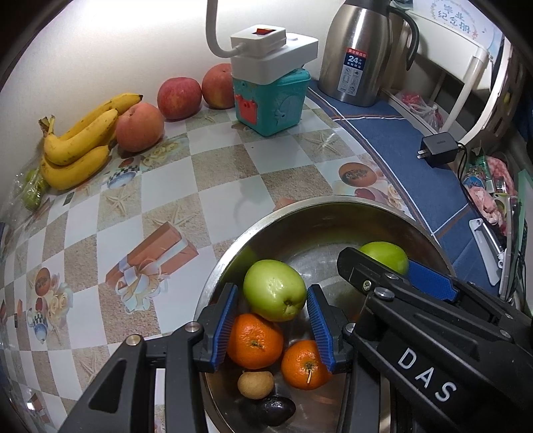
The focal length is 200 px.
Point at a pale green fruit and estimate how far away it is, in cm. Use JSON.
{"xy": [274, 289], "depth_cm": 10.3}
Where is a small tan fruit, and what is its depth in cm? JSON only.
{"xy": [254, 384], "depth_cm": 10.8}
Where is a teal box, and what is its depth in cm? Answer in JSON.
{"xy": [269, 99], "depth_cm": 19.1}
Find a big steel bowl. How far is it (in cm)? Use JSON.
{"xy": [299, 213], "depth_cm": 15.6}
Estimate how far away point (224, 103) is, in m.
0.26
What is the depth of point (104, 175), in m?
0.21
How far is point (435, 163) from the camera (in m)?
0.24
